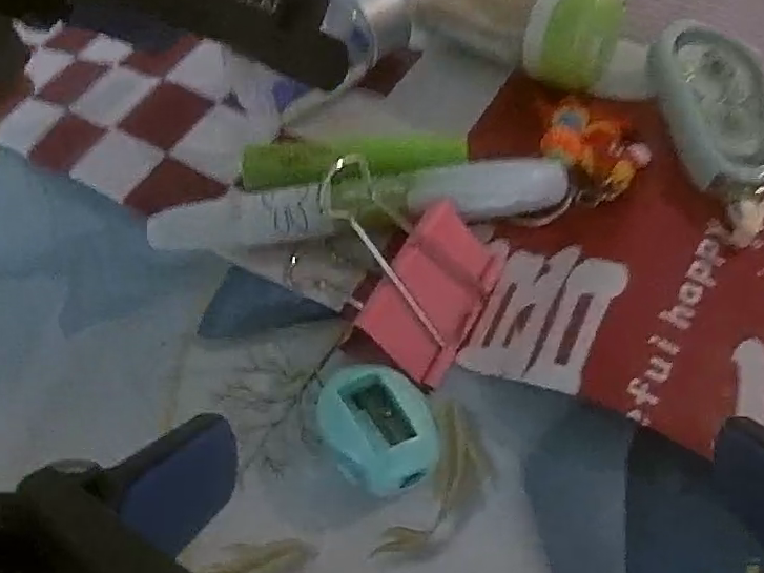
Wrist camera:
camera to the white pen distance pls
9.9 inches.
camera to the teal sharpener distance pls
8.1 inches.
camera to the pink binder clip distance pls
9.2 inches.
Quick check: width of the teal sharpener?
1.2 inches.
